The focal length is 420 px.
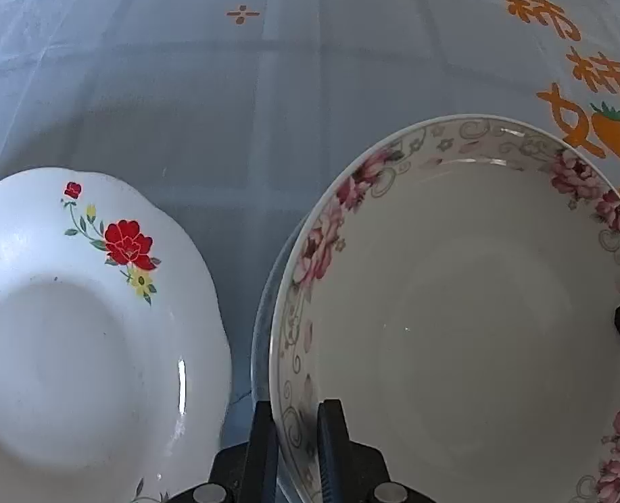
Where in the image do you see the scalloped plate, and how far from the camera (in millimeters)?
[53,340], 155 millimeters

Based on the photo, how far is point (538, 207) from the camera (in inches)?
6.05

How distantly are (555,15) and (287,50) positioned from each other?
0.261m

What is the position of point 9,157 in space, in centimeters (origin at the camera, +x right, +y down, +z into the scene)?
(-16.9, -6.0, 18.7)

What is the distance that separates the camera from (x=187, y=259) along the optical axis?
147 millimetres

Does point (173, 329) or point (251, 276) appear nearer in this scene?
point (173, 329)

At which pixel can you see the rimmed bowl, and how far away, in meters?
(464, 327), 0.148 meters

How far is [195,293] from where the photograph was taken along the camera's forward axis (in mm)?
144

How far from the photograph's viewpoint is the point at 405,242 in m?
0.146

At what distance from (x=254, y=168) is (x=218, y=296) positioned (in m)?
0.064

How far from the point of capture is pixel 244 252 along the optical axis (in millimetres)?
179

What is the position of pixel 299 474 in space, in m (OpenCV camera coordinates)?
(-0.003, 0.062, 0.103)

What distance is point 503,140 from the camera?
14.3 cm

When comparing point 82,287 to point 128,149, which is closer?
point 82,287

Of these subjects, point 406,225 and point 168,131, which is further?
point 168,131

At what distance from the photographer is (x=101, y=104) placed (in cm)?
20.2

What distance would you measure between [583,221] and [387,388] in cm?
11.1

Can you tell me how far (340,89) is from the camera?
216 millimetres

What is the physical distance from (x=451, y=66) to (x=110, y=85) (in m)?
0.203
